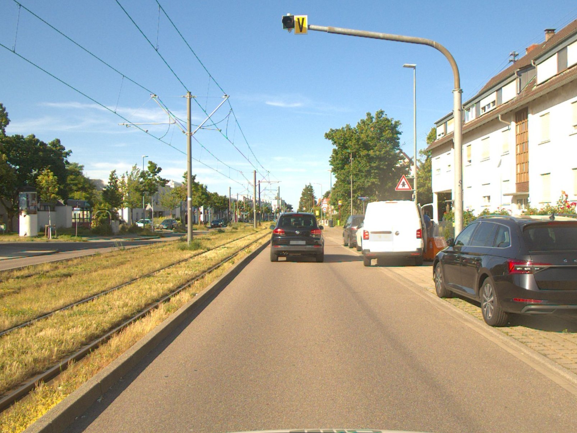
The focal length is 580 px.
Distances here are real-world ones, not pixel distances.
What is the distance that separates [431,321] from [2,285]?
33.7 feet

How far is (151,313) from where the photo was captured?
916 centimetres

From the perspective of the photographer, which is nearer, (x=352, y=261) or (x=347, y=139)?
(x=352, y=261)

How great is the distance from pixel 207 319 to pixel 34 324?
244 centimetres

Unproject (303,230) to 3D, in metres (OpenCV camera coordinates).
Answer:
(0.50, 0.42, 19.03)

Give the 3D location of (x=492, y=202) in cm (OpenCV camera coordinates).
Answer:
(1252, -81, 3531)

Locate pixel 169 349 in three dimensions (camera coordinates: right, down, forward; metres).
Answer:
(-1.38, 1.48, 6.85)

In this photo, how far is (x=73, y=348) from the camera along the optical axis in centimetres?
707

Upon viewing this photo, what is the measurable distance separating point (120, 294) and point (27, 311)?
2.15m

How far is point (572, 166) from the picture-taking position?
2513cm

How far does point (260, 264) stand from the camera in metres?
18.7

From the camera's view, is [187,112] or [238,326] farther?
[187,112]

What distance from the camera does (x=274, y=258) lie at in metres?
19.6

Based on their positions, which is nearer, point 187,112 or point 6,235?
point 187,112

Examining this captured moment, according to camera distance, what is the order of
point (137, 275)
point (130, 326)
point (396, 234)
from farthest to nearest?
point (396, 234) → point (137, 275) → point (130, 326)

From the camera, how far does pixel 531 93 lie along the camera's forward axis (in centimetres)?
2871

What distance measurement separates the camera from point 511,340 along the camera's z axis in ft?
23.4

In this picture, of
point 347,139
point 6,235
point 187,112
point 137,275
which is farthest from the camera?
point 347,139

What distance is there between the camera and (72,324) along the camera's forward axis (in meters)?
8.27

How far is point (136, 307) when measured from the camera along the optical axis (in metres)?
9.97

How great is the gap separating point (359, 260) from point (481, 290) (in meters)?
12.0

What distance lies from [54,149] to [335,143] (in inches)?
1212

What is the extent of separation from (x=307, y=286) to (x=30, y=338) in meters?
6.60
